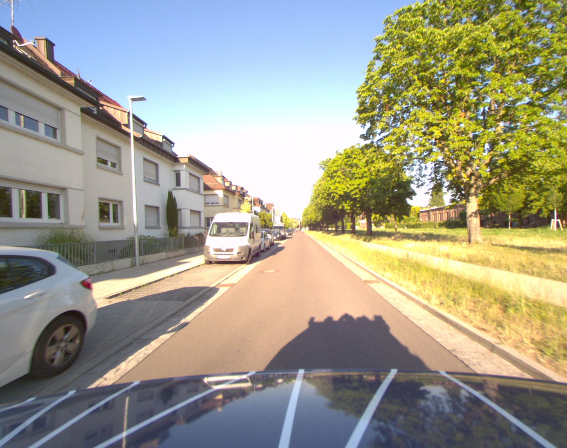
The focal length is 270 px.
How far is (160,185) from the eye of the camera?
67.2 ft

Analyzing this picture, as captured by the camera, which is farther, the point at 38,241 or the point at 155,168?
the point at 155,168

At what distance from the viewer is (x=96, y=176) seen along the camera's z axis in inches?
564

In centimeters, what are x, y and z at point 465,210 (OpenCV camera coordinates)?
(865, -61, 1242)

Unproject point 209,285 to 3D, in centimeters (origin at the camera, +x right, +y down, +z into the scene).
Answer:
(-230, 196, 882)

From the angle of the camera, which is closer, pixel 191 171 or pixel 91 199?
pixel 91 199

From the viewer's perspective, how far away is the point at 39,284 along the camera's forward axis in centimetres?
321

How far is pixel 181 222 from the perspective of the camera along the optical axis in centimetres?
2238

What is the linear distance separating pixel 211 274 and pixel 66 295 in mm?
7572

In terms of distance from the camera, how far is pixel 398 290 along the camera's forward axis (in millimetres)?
7150

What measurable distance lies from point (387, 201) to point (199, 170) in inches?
639

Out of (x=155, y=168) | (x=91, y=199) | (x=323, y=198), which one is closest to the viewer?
(x=91, y=199)

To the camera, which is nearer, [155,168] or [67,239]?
[67,239]

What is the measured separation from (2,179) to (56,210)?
241cm

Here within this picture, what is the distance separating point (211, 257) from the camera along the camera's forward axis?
11.9 m

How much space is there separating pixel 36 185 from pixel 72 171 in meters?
1.69

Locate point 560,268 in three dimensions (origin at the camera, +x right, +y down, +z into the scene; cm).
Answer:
(833, 134, 761)

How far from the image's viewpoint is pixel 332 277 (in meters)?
9.76

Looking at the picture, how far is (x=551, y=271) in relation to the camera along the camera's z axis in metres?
7.49

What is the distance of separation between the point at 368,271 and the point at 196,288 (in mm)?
6240

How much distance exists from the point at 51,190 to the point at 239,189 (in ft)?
135

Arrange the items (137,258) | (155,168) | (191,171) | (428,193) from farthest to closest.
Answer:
(191,171) → (155,168) → (428,193) → (137,258)

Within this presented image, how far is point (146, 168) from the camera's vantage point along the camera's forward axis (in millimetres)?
19002
